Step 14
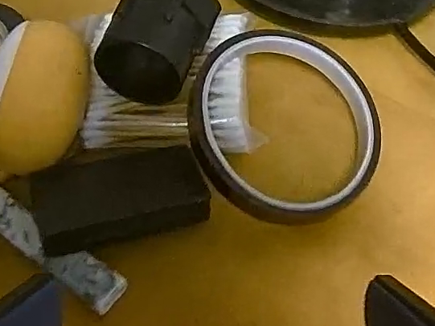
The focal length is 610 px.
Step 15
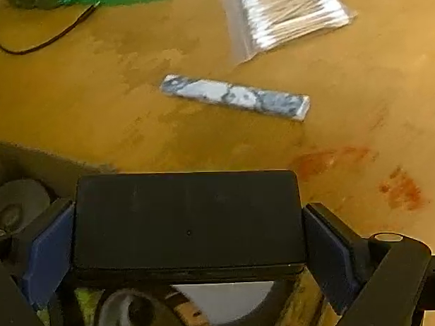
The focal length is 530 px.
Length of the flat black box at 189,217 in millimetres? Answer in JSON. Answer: {"value_mm": 57}
